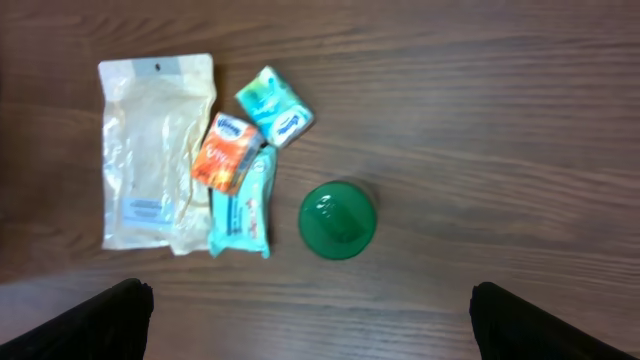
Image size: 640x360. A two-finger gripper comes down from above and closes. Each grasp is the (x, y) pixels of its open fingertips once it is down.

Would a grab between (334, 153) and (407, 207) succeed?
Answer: No

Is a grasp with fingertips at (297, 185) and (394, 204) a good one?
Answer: Yes

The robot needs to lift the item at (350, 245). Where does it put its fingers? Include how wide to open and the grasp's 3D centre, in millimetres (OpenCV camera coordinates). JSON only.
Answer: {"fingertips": [[307, 184], [375, 249]], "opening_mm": 86, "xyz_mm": [22, 34, 297]}

